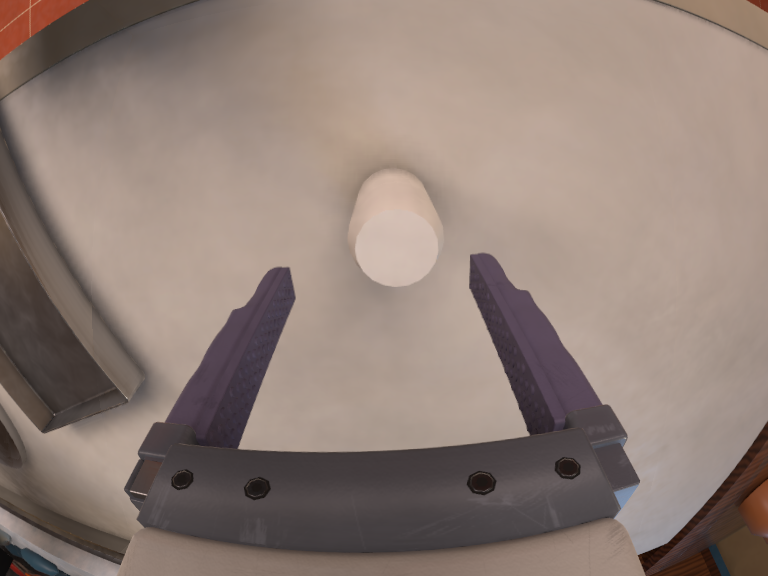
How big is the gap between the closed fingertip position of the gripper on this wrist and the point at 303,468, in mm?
117

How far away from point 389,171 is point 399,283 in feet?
0.413

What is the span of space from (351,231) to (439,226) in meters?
0.061

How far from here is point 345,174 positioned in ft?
1.148

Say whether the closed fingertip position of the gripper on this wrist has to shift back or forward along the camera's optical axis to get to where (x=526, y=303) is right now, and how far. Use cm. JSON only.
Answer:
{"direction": "back", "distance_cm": 4.8}

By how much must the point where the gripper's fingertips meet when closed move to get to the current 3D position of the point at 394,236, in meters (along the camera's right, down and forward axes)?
(0.009, -0.029, 0.076)

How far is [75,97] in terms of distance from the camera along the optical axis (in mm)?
291

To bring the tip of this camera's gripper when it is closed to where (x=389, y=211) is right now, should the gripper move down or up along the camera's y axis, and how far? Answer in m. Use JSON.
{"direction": "up", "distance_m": 0.044}

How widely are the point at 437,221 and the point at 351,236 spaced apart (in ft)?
0.198

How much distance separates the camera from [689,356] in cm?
46.5

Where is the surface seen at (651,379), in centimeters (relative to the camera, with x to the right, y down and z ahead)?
(43.4, 14.8, 48.3)

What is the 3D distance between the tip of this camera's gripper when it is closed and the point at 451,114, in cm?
23.1

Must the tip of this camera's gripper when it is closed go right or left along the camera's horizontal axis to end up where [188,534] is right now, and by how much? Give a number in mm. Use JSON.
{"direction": "left", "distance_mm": 30}

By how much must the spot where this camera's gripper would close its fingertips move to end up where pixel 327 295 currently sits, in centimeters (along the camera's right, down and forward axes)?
(-6.1, 1.4, 24.3)

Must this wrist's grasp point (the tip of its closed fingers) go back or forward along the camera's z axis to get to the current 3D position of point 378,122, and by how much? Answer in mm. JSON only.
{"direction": "forward", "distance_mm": 159}

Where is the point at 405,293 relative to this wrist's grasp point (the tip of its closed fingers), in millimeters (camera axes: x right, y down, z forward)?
(25, 11, 242)

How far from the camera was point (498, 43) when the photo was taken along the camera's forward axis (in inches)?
11.34

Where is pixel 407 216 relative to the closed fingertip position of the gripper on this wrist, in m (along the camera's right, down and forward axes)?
(0.017, -0.041, 0.069)

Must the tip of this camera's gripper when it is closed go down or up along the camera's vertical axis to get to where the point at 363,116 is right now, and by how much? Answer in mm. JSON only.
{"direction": "up", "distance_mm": 156}

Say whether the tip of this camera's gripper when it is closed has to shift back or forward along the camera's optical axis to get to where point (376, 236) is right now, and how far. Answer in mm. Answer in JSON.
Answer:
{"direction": "forward", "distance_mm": 76}
